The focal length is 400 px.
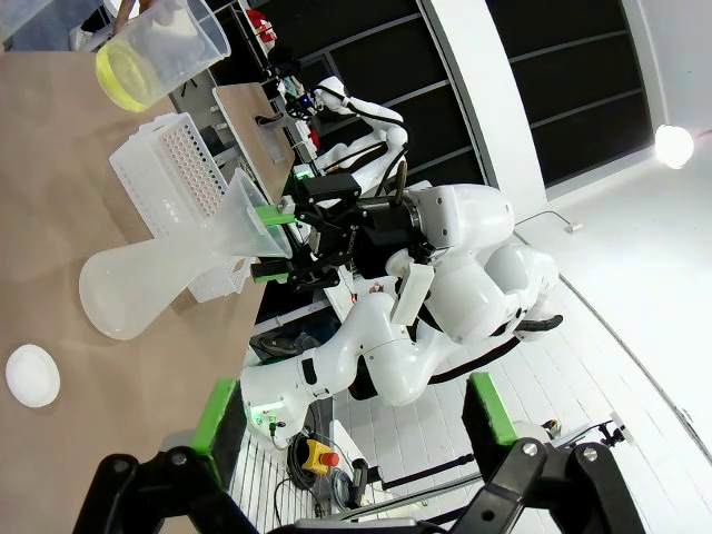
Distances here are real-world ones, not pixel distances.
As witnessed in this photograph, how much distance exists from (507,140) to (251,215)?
4.847 metres

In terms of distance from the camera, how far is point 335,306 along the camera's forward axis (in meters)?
2.047

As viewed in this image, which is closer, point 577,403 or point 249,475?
point 249,475

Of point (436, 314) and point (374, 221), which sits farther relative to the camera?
point (436, 314)

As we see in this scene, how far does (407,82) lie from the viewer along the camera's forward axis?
4507mm

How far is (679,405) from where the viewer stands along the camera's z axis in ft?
6.728

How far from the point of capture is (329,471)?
3.351 ft

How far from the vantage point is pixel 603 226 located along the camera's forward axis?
3.964m

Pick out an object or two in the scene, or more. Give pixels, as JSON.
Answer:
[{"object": "beaker", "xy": [184, 45]}]

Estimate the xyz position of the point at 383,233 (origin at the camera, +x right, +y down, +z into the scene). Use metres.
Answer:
(0.030, -0.042, 0.407)

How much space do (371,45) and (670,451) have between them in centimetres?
493.8

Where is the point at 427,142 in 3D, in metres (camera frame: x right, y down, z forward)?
(0.934, -1.664, 4.865)

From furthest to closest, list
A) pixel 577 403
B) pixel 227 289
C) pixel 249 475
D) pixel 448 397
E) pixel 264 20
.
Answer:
pixel 264 20, pixel 448 397, pixel 577 403, pixel 249 475, pixel 227 289

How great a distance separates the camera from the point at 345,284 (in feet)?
7.920

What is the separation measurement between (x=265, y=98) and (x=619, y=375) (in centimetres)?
322.8

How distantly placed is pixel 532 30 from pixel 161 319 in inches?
207.86

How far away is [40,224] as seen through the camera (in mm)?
325

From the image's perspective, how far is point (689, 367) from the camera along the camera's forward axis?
7.276 ft
